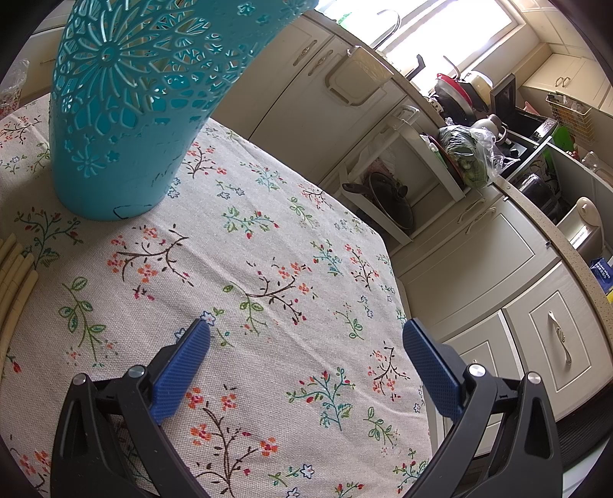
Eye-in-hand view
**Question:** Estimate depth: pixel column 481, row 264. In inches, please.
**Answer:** 33.1 in

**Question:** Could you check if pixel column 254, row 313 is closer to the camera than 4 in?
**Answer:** no

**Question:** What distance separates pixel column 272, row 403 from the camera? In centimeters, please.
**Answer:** 12.4 cm

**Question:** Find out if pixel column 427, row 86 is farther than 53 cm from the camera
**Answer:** yes

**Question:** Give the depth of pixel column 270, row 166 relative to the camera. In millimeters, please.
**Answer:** 294 mm

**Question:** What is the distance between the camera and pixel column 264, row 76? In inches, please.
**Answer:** 29.8 in

